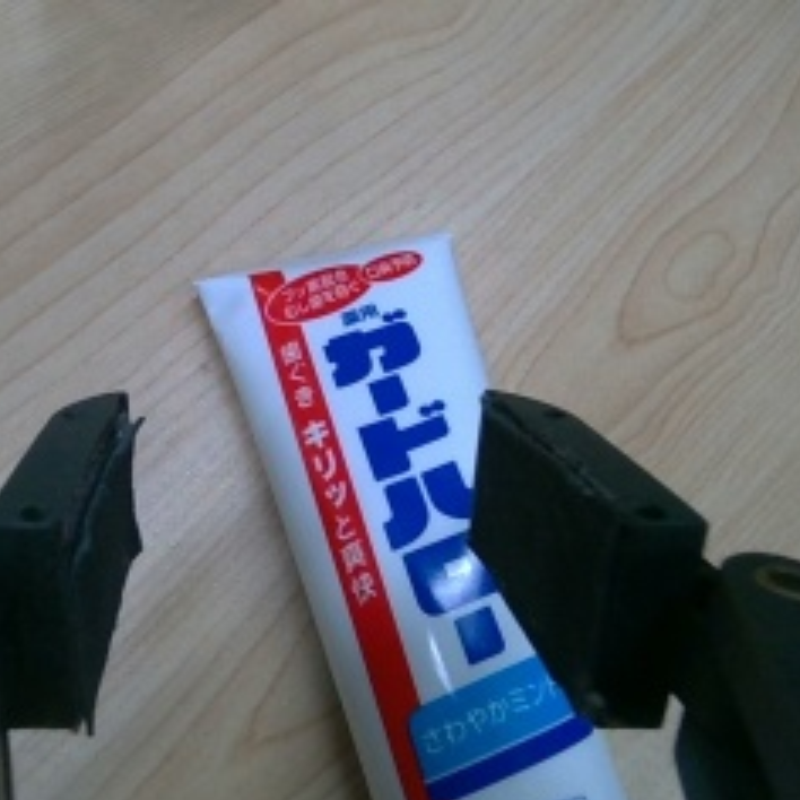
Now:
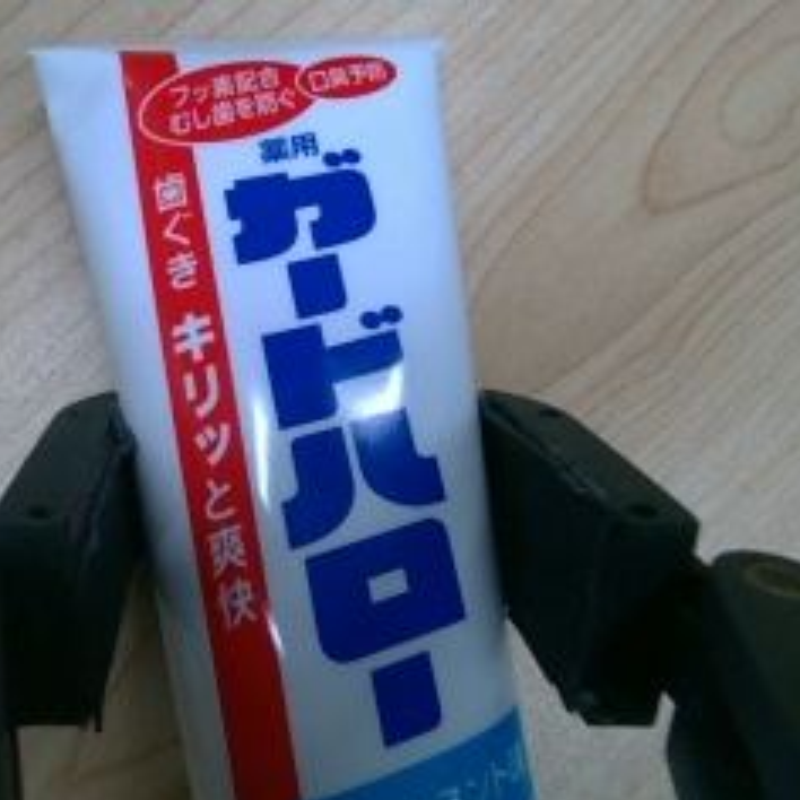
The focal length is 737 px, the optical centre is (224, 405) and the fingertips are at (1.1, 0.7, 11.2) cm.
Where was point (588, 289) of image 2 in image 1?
[589, 395]
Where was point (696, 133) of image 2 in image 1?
[650, 292]
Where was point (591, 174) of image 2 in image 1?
[582, 321]
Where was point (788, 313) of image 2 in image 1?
[735, 408]
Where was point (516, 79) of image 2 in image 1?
[524, 263]
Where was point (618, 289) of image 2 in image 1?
[610, 395]
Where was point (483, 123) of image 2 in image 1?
[504, 292]
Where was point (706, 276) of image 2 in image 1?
[672, 384]
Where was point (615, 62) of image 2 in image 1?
[589, 250]
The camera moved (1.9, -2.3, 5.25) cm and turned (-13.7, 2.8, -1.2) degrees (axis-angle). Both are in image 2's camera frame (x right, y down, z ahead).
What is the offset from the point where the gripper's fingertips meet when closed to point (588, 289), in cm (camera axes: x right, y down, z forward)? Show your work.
Same point in image 1: (589, 395)
Lens distortion: small
Corrected for the turn = (589, 395) rotated by (13.7, -2.8, 1.2) degrees = (557, 225)
Disparity in y = 225 - 289 = -64 px
Pixels from centre = 225 - 405 = -180 px
Depth = (focal length × move down - pixels from centre × move ahead) / disparity = (737 × (-2.3) - (-180) × 5.25) / (-64) = (-1695.1 - (-945)) / (-64) = -750.1 / (-64) = 11.7 cm
Right of the camera = (x - centre x) × depth / focal length = (588 - 224) × 11.7 / 737 = 5.8 cm
Down from the camera = (y - centre y) × depth / focal length = (289 - 405) × 11.7 / 737 = -1.8 cm
Offset = (right, down, depth) - fingertips = (5.8, -1.8, 11.7) - (1.1, 0.7, 11.2) = (4.7, -2.5, 0.5) cm
Between the fingers? no
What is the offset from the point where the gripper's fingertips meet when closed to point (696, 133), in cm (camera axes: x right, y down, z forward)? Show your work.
Same point in image 1: (650, 292)
Lens distortion: small
Corrected for the turn = (650, 292) rotated by (13.7, -2.8, 1.2) degrees = (634, 116)
Disparity in x = 634 - 696 = -62 px
Pixels from centre = 634 - 224 = 410 px
Depth = (focal length × move right - pixels from centre × move ahead) / disparity = (737 × 1.9 - 410 × 5.25) / (-62) = (1400.3 - 2152.5) / (-62) = -752.2 / (-62) = 12.1 cm
Right of the camera ≈ 7.9 cm
Down from the camera ≈ -4.5 cm
Offset = (right, down, depth) - fingertips = (7.9, -4.5, 12.1) - (1.1, 0.7, 11.2) = (6.8, -5.2, 0.9) cm
Between the fingers? no
